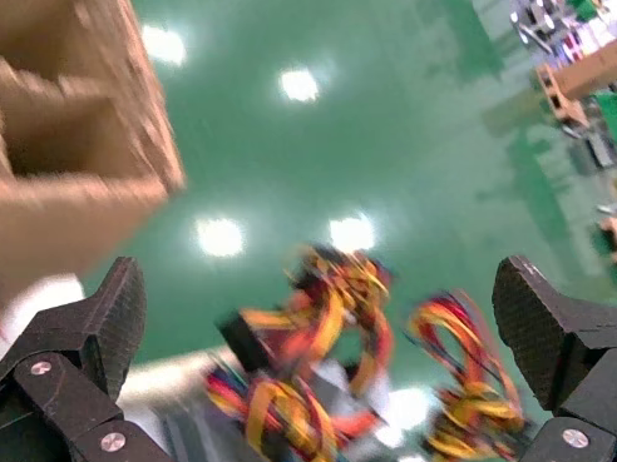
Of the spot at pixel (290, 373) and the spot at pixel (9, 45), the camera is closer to the spot at pixel (290, 373).
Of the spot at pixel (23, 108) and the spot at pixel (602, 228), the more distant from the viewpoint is the spot at pixel (602, 228).
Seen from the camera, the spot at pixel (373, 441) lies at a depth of 0.364 m.
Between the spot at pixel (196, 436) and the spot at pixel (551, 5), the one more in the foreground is the spot at pixel (196, 436).
